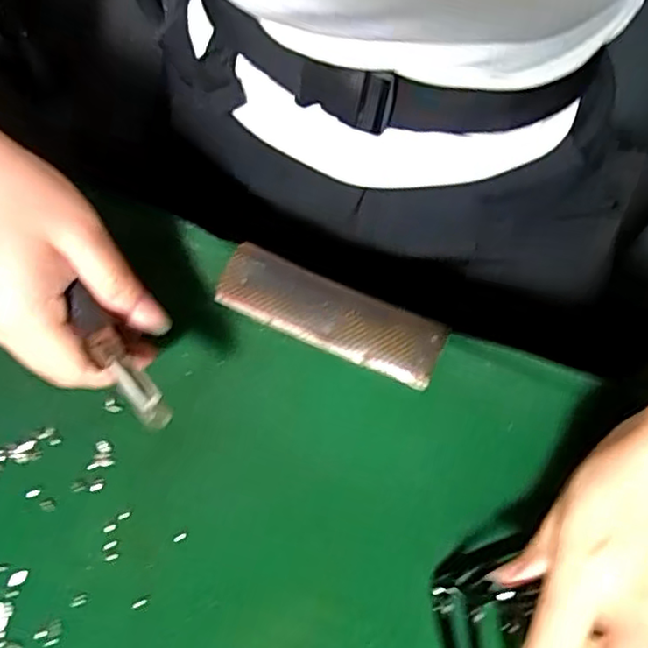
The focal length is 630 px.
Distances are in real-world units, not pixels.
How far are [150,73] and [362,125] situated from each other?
115.6 cm

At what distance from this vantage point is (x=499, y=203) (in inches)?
16.11

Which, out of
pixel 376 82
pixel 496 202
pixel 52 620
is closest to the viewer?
pixel 52 620

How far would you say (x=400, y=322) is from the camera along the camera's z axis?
1.047 ft

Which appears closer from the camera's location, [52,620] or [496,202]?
[52,620]

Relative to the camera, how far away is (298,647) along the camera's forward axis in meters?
0.282

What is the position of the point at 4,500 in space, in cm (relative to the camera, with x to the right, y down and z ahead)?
(-15.6, 8.7, 30.8)

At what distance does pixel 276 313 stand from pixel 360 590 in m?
0.142

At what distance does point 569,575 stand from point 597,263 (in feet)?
1.074

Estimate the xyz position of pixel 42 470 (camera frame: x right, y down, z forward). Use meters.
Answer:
(-0.139, 0.073, 0.310)

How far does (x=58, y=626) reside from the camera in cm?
29.0

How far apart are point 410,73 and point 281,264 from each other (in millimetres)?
121

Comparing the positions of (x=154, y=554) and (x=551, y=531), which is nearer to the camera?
(x=551, y=531)

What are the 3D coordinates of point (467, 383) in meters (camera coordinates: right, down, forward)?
(0.072, 0.030, 0.313)

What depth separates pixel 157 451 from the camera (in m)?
0.309

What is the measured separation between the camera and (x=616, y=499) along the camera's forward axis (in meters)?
0.224

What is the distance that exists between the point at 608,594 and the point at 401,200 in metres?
0.257

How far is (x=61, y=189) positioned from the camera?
0.860 ft

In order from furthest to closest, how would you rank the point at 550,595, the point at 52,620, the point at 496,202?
the point at 496,202, the point at 52,620, the point at 550,595

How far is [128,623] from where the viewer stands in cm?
29.0

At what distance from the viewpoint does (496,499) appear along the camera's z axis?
0.298 meters

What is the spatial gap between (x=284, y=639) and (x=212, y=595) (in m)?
0.040

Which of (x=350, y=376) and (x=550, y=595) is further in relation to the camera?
(x=350, y=376)
